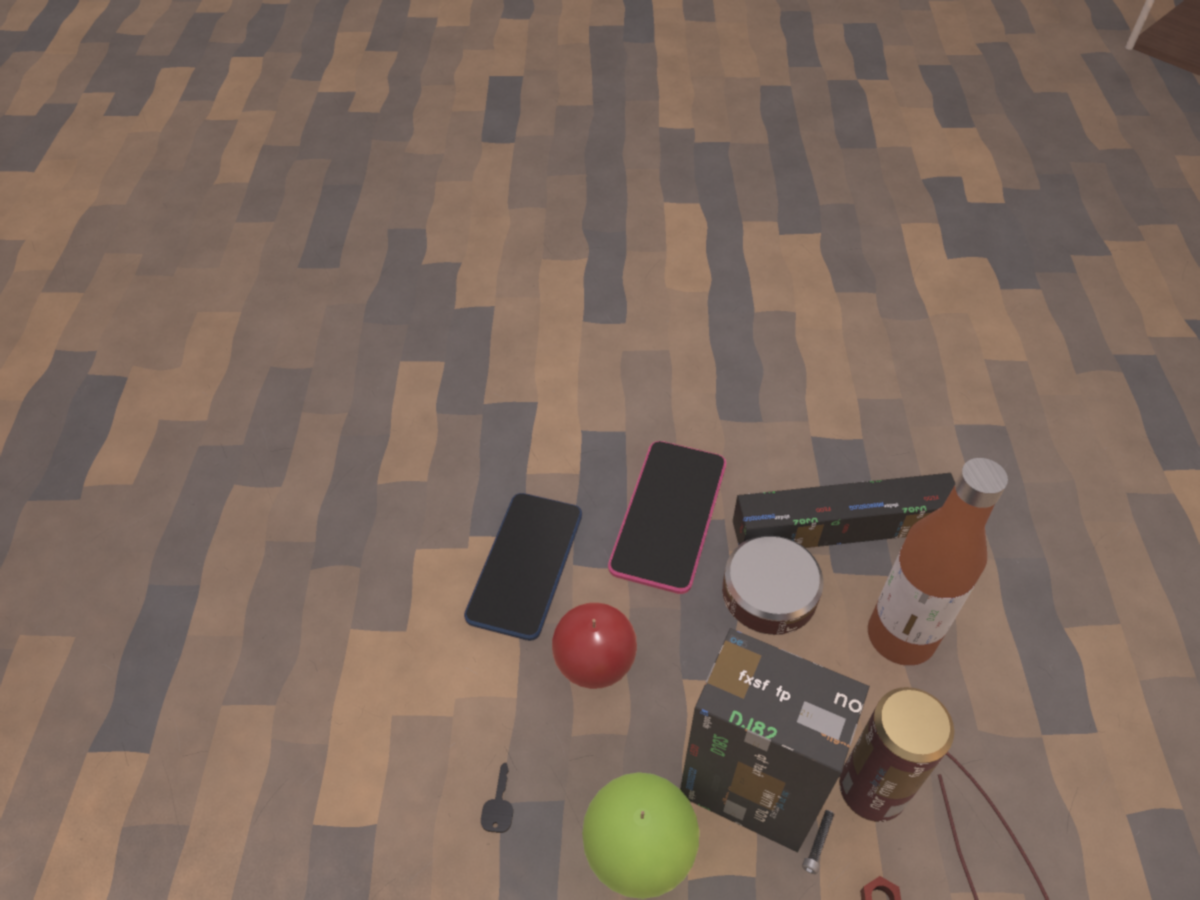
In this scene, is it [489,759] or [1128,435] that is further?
[1128,435]

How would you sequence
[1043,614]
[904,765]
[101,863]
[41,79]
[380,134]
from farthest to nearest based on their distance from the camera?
1. [41,79]
2. [380,134]
3. [1043,614]
4. [101,863]
5. [904,765]

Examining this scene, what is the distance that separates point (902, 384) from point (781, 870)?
51.9cm

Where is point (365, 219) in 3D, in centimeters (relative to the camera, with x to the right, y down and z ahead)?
(-29.0, -28.5, 118.7)

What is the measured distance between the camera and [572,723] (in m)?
0.786

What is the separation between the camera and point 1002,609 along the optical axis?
84.8cm

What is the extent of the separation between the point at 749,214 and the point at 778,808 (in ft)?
2.463

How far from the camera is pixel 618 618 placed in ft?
2.556

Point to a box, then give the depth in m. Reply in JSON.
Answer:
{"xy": [841, 510], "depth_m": 0.861}

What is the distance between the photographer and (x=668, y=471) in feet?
3.063

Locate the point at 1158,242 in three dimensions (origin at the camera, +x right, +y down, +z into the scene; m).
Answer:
(0.671, -0.249, 1.152)

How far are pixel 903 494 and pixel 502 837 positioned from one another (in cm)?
45.5

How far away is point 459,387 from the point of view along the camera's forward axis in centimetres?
101.4

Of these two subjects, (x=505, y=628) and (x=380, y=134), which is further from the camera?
(x=380, y=134)

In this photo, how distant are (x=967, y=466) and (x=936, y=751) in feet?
0.628

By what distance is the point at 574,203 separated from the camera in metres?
1.204

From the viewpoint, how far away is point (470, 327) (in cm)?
106.9

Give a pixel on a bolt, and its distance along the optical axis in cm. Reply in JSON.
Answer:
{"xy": [818, 844], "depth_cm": 71.7}

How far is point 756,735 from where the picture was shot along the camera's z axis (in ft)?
1.977
